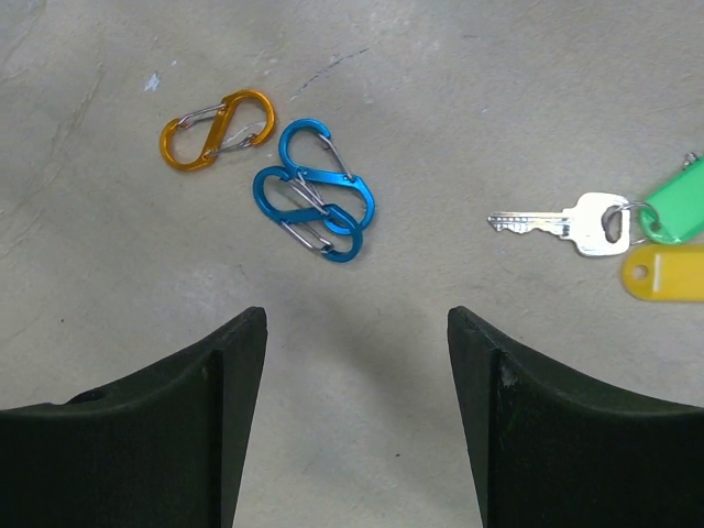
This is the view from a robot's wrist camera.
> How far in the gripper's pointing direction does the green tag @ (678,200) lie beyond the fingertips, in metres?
Around 0.038 m forward.
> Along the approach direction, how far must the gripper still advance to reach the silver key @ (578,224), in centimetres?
Estimated 3.7 cm.
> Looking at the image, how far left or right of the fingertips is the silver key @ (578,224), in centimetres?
I'd say 8.7 cm right.
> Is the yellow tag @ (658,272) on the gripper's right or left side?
I'd say right.
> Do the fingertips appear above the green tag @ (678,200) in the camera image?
No.
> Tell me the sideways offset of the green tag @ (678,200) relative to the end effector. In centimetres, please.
12.0 cm right.
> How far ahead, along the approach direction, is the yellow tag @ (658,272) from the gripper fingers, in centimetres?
2.0 cm.
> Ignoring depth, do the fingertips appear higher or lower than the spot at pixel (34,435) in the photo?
In the photo, the fingertips appear higher than the spot at pixel (34,435).
